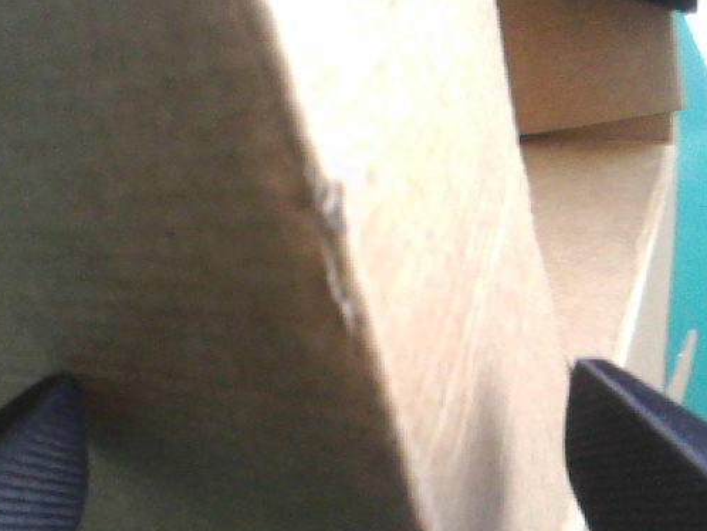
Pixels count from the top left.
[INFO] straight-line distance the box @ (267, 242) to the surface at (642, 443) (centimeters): 5.8
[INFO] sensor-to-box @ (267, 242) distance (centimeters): 7.9
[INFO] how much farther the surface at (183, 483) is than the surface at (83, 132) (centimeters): 4.1
